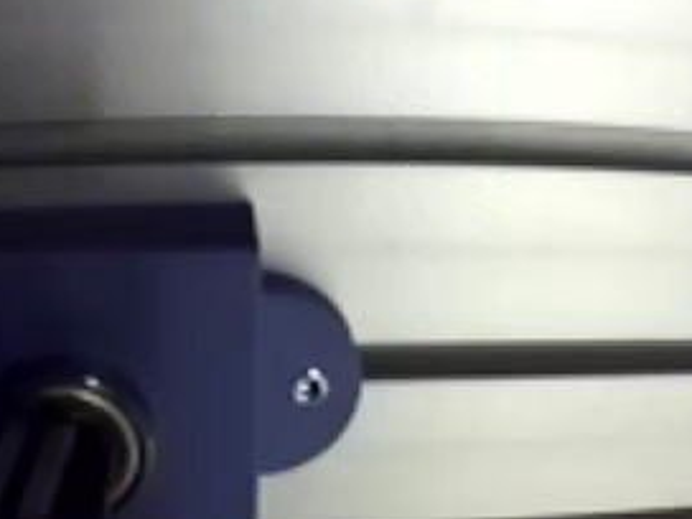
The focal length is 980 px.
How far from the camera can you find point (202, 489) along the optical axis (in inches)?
7.47

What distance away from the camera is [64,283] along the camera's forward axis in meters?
0.17

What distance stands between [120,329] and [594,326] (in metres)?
0.11

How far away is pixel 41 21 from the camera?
0.17m

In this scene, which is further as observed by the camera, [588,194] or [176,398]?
[588,194]

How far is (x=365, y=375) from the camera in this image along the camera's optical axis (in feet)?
0.71

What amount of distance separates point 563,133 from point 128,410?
0.11m

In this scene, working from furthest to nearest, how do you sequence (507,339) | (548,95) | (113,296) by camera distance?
(507,339) > (548,95) > (113,296)

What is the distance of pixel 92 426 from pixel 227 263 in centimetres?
3.9

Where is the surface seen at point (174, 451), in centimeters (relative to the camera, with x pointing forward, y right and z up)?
(18.6, -3.3, -3.7)

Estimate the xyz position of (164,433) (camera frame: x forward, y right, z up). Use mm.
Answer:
(184, -35, -33)

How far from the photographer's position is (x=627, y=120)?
0.20 metres

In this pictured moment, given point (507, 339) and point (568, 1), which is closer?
point (568, 1)

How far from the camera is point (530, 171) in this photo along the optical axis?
20.1 centimetres

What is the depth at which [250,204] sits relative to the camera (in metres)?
0.19

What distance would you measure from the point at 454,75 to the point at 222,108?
4.6 cm

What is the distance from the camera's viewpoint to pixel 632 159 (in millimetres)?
208

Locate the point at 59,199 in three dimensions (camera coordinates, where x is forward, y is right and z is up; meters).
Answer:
(0.188, -0.056, 0.012)

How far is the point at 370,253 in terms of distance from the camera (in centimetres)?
20.3

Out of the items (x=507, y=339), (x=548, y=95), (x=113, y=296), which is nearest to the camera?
(x=113, y=296)

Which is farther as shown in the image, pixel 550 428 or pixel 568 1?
pixel 550 428

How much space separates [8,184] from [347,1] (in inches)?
2.97
